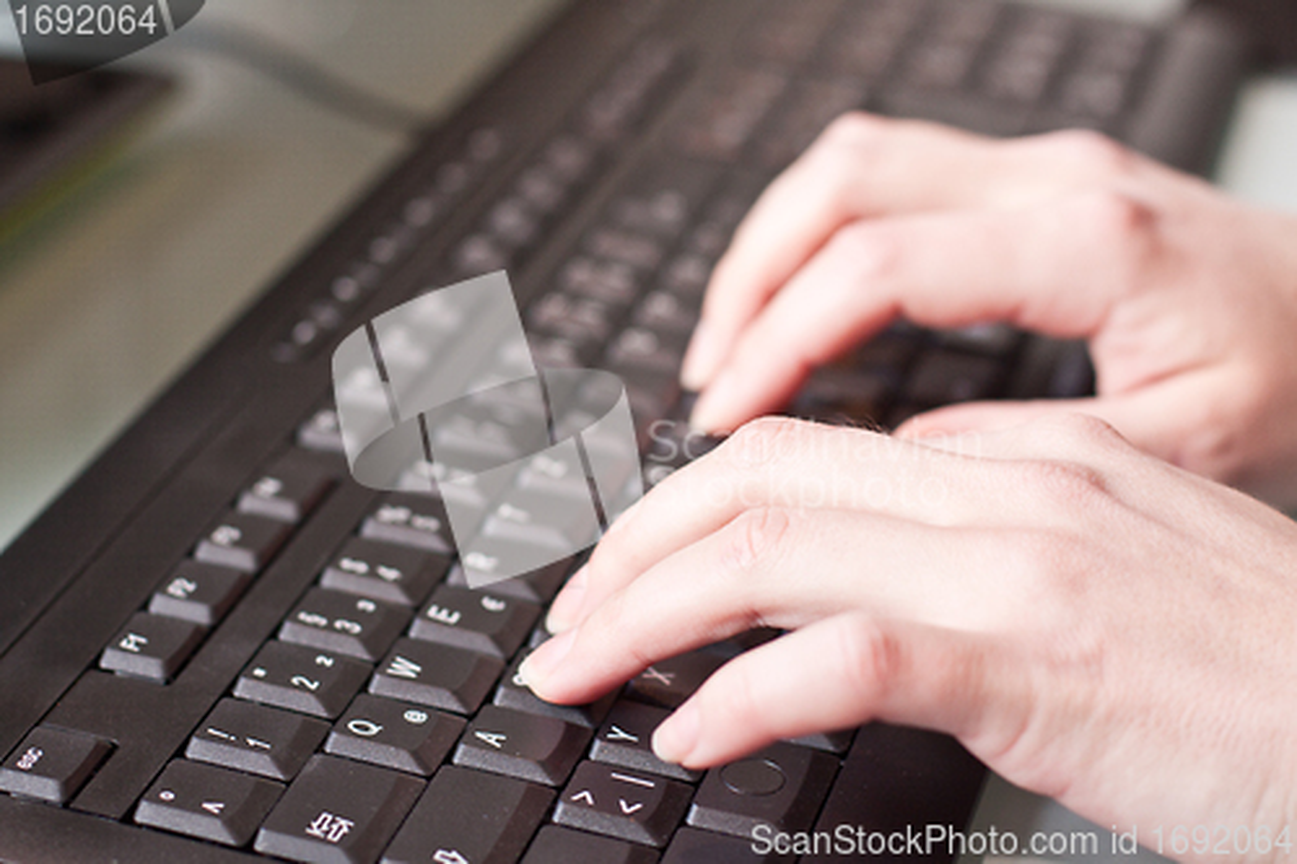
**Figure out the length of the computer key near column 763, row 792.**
0.8 in

